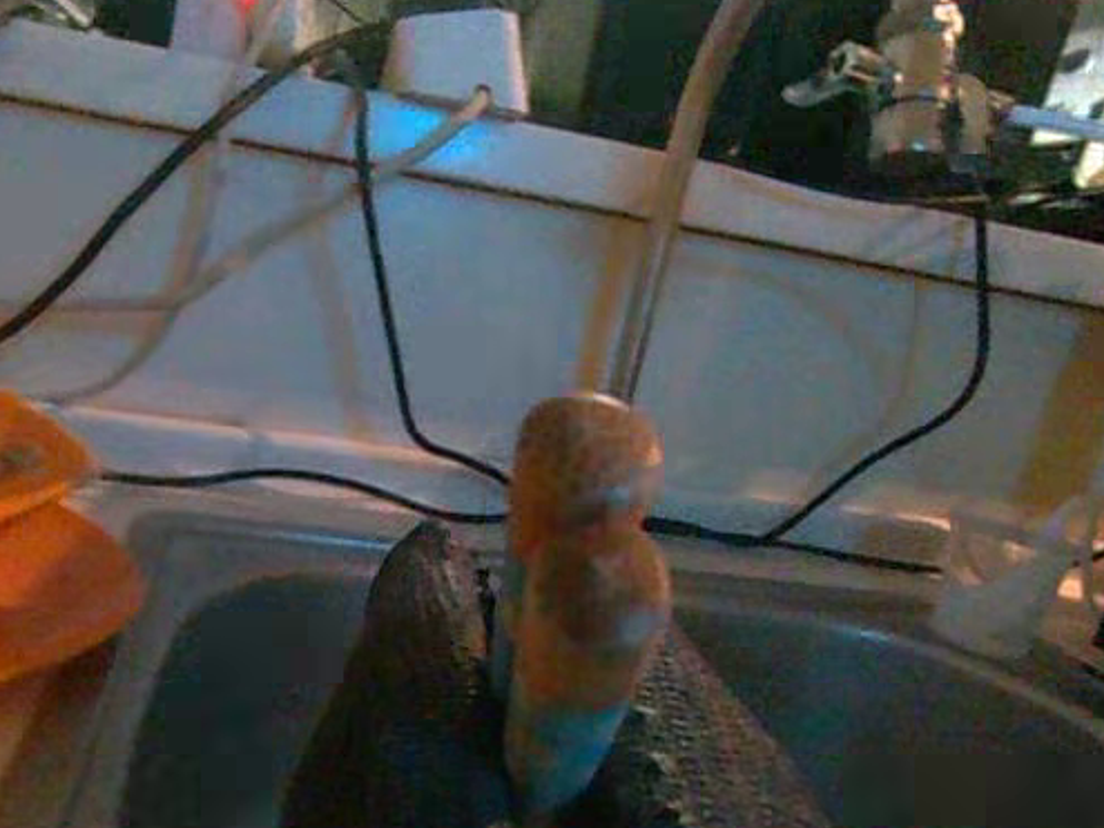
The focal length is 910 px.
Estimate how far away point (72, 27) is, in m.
0.457
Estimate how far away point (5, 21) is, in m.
0.440
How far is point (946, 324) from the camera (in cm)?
57.8
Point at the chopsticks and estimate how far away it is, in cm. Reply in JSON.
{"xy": [576, 572], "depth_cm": 5.6}
